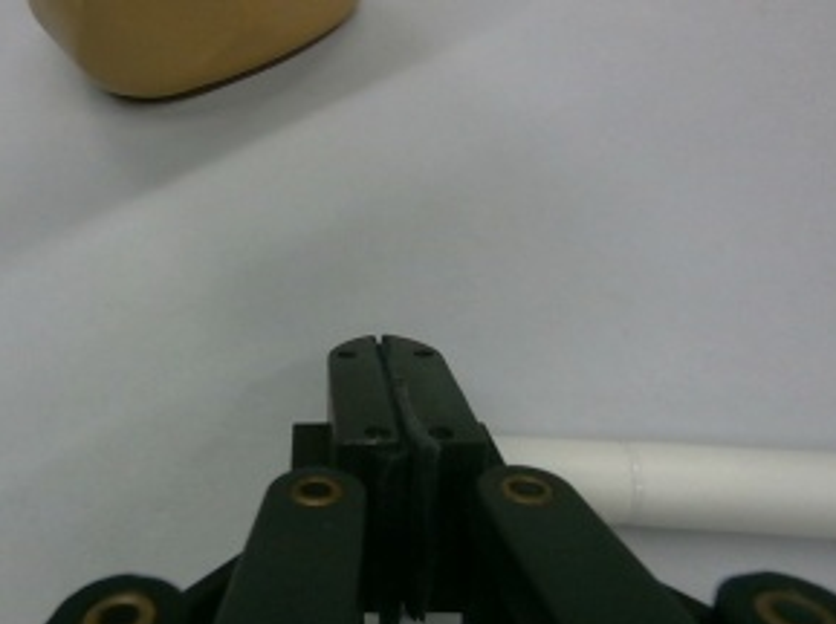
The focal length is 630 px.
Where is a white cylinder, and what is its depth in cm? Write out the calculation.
Pixel: (655, 483)
Edges: (718, 530), (722, 449)
Size in pixels = sqrt((722 - 718)^2 + (530 - 449)^2) = 81 px
True size ≈ 1.3 cm
Distance = focal length * true size / size in pixels = 630 * 1.3 / 81 = 10.1 cm
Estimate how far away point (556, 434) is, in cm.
11.0
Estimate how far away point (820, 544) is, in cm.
9.8
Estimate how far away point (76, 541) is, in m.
0.11
